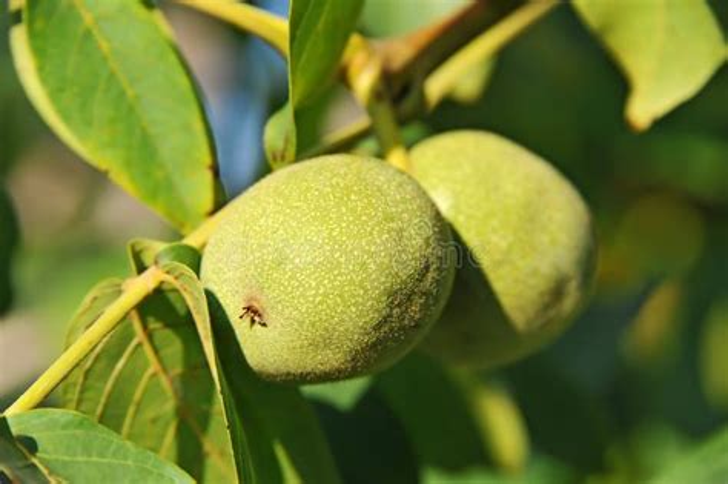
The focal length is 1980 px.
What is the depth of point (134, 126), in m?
0.40
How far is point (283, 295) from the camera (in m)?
0.35
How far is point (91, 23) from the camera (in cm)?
40.1
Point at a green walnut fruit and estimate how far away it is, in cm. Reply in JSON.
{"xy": [330, 269], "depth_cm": 35.2}
